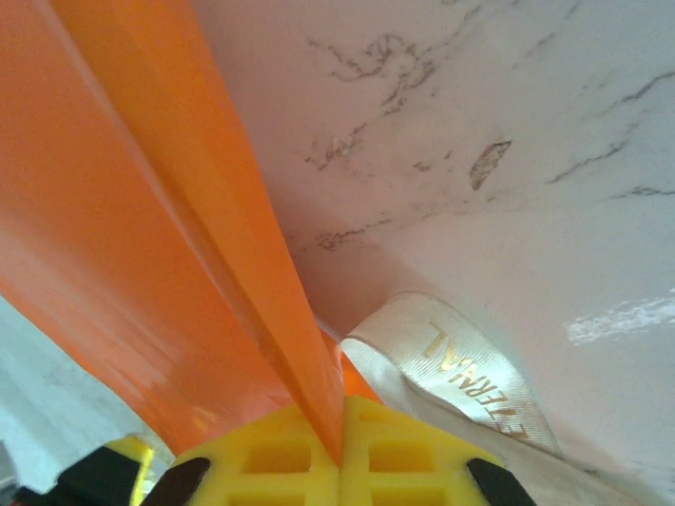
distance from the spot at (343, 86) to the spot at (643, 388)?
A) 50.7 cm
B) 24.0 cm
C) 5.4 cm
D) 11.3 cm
D
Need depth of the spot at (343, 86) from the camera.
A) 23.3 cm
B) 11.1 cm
B
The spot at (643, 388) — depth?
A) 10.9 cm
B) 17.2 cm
A
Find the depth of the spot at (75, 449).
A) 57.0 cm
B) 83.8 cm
A
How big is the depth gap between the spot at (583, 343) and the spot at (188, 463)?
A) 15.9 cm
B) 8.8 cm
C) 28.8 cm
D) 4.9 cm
D
